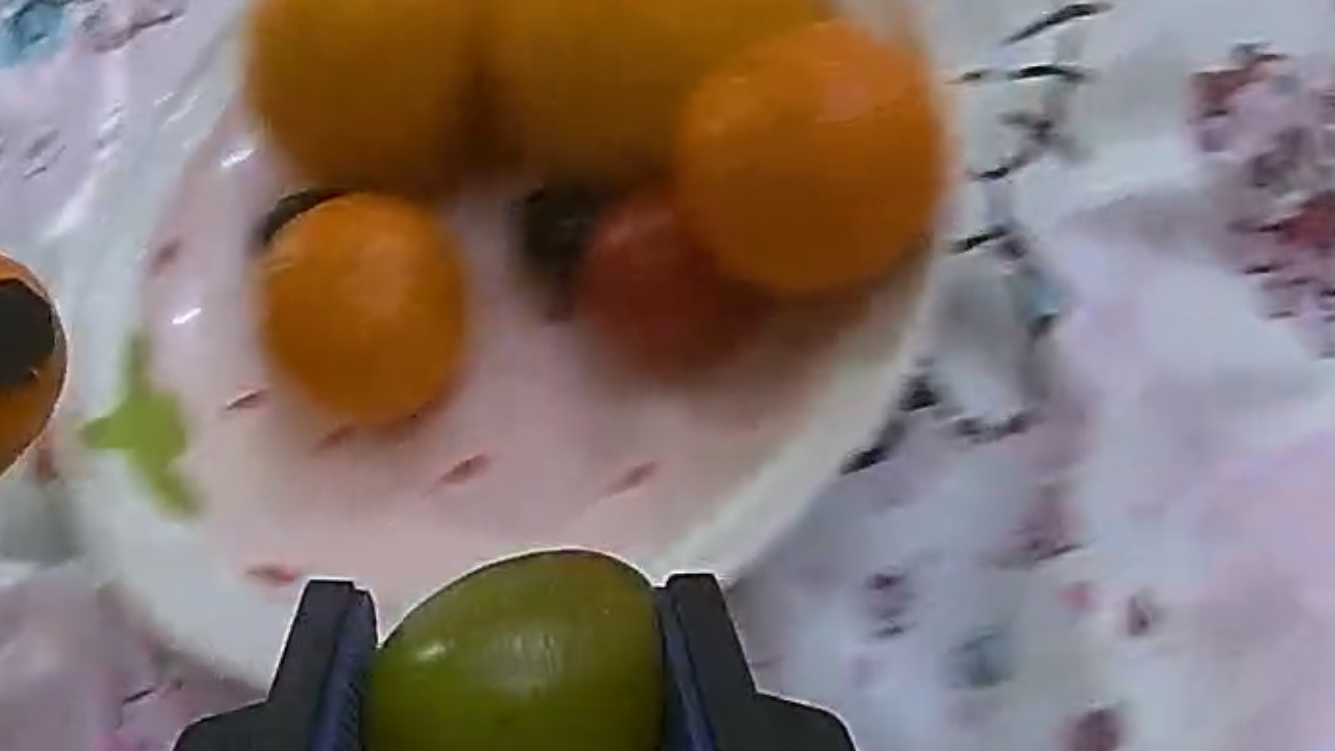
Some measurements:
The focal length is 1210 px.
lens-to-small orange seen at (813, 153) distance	6.6 inches
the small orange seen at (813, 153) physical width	1.6 inches
